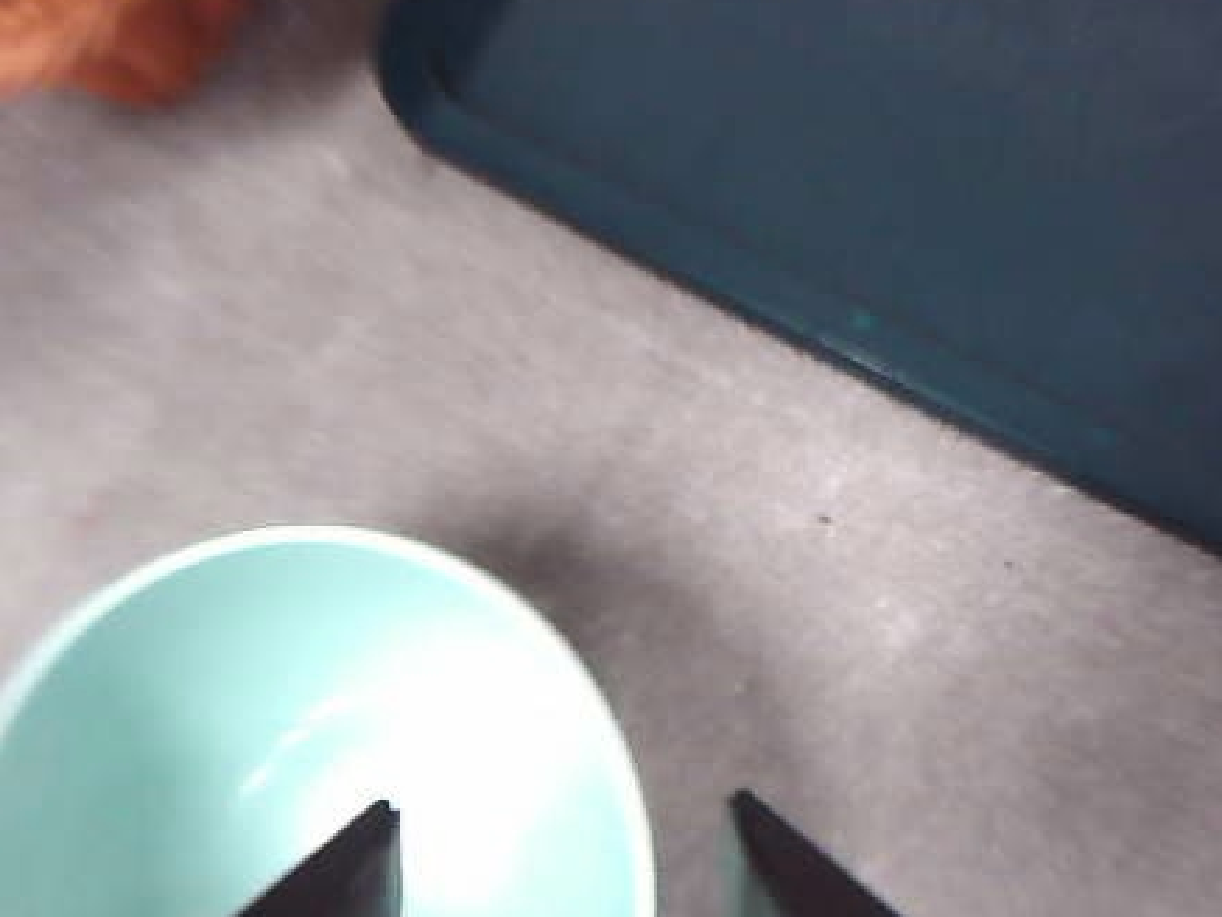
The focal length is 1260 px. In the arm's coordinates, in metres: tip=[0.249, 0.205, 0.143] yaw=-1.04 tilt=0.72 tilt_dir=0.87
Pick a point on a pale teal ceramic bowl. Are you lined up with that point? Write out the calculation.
Pale teal ceramic bowl: pixel (146, 789)
Spot straight below the gripper: (739, 882)
Offset right in the image: about -0.108 m
Offset up in the image: about 0.016 m
Image right, in the arm's axes = (cos(yaw), sin(yaw)) = (cos(-1.04), sin(-1.04)) = (0.506, -0.862)
Image up, in the arm's axes = (-sin(yaw), cos(yaw)) = (0.862, 0.506)
Move = offset right * image right + offset up * image up = -0.108 * (0.506, -0.862) + 0.016 * (0.862, 0.506) = (-0.041, 0.101) m
Target = tip + move = (0.249, 0.205) + (-0.041, 0.101) = (0.208, 0.306) m
Distance to move = sqrt((-0.041)^2 + 0.101^2) = 0.109 m
Lined up (within 0.02 m)? 0.109 >= 0.02, so no
